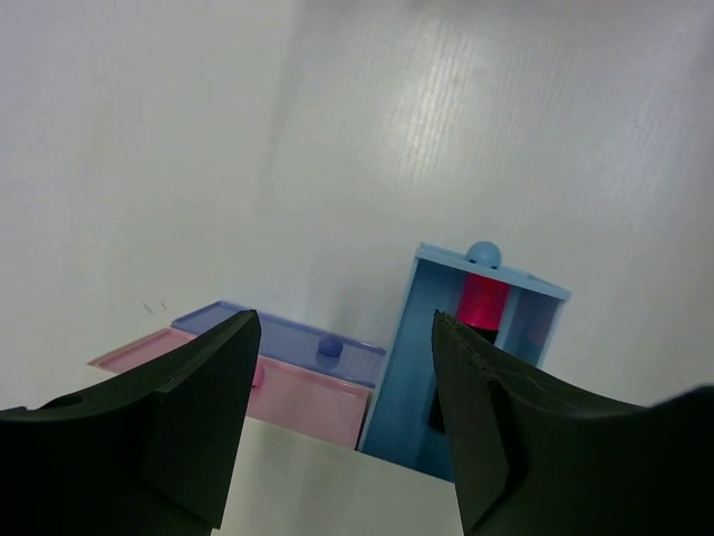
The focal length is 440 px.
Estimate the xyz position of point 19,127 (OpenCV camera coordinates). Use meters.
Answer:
(-0.311, -0.128, 0.395)

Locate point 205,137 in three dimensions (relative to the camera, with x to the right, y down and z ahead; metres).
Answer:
(-0.133, -0.111, 0.371)

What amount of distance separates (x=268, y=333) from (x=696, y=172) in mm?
348

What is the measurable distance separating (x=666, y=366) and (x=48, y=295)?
54.9cm

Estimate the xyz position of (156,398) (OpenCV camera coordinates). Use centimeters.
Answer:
(-3.7, 2.4, 7.9)

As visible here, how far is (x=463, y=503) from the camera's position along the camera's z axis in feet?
0.353

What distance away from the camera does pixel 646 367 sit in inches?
13.67

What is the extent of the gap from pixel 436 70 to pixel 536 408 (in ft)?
1.067

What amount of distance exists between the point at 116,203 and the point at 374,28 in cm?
27.0

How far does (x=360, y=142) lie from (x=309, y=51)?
0.083 m

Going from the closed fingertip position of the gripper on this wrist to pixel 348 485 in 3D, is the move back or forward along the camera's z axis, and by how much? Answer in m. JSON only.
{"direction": "forward", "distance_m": 0.073}

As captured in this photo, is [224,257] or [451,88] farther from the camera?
[224,257]

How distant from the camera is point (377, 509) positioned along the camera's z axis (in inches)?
8.75

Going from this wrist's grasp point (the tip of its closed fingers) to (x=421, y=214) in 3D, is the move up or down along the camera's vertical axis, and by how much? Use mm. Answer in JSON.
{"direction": "up", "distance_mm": 62}

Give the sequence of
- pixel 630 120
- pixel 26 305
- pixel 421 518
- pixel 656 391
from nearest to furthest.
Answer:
pixel 421 518 → pixel 630 120 → pixel 656 391 → pixel 26 305

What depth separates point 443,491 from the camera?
216 millimetres

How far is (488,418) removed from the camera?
0.281ft

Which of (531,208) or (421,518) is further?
(531,208)

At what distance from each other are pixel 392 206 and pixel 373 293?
0.243ft

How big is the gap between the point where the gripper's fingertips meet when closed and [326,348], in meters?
0.193

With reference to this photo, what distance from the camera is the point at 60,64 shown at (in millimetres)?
381

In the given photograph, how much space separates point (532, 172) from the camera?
339 millimetres

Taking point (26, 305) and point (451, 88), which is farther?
point (26, 305)

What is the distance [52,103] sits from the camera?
1.269ft

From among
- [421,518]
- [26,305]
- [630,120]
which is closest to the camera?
[421,518]

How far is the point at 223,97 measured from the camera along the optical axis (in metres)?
0.365

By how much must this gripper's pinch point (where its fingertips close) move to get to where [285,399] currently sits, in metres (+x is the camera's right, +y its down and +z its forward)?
(-0.038, 0.058, 0.106)
